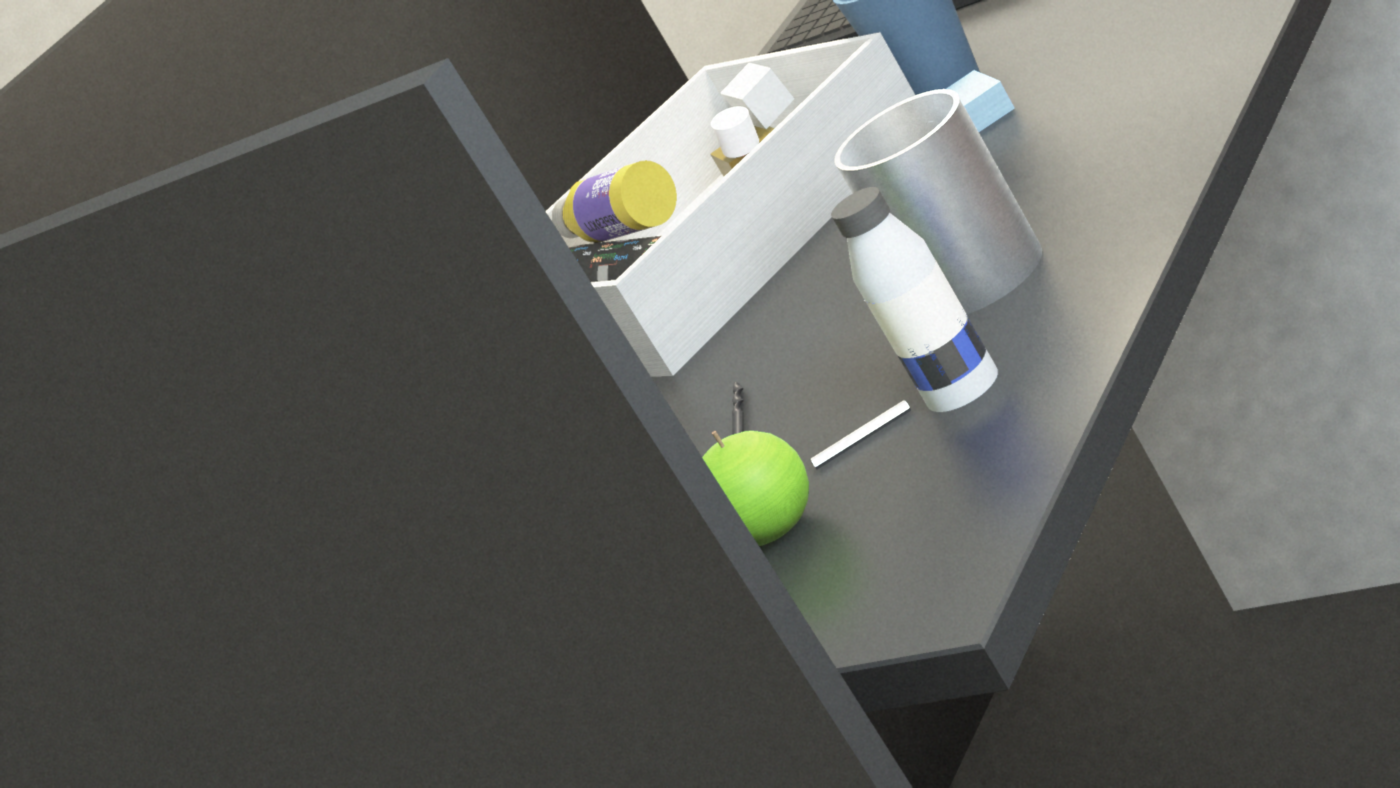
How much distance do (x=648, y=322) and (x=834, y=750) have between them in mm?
622

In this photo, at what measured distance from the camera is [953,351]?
1432 millimetres

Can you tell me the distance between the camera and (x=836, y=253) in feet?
5.689

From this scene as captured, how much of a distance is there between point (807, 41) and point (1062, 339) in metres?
0.722

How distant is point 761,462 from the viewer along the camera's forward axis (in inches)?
55.02

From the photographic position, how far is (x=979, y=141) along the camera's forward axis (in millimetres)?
1528

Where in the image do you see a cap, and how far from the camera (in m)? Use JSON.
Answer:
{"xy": [735, 132], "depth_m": 1.841}

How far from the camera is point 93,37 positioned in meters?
2.003

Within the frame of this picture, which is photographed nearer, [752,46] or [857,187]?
[857,187]

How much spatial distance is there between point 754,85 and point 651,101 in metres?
0.700

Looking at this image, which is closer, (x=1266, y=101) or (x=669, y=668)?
(x=669, y=668)

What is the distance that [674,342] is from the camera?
67.19 inches

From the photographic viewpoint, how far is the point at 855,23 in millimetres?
1843

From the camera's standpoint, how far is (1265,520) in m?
2.621

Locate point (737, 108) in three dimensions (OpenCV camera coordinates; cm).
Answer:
(2.7, -20.6, 185.7)

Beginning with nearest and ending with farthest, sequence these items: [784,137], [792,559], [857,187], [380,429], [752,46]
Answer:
1. [380,429]
2. [792,559]
3. [857,187]
4. [784,137]
5. [752,46]

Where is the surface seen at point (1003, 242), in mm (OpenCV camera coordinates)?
(180, -90, 1531)

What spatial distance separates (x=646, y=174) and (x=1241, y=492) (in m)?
1.044

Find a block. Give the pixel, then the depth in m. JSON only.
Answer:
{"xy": [758, 94], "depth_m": 1.865}
